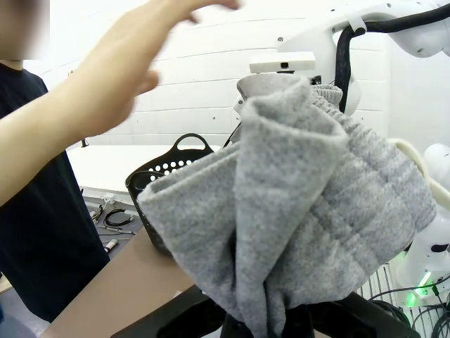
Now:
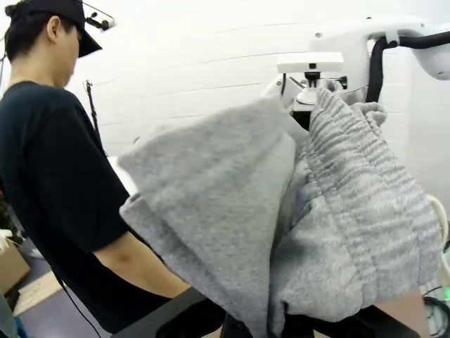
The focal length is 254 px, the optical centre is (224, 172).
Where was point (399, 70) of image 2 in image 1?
[378, 66]
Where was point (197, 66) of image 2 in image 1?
[176, 60]
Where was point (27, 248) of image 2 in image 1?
hidden
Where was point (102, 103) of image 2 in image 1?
hidden
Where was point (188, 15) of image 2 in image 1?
hidden
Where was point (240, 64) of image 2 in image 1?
[216, 58]
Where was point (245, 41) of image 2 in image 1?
[221, 36]
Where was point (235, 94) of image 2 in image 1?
[210, 87]
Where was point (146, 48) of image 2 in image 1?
hidden
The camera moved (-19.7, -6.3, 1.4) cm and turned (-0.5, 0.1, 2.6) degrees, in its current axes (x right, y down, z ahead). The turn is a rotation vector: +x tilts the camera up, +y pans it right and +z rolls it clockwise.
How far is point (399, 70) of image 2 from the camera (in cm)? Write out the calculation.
Same point in image 1: (378, 66)
Lens distortion: too large to triangulate
Depth by eye ≈ 126.0 cm
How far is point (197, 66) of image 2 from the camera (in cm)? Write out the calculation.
Same point in image 1: (176, 60)
Lens distortion: too large to triangulate
Depth by eye ≈ 164.7 cm
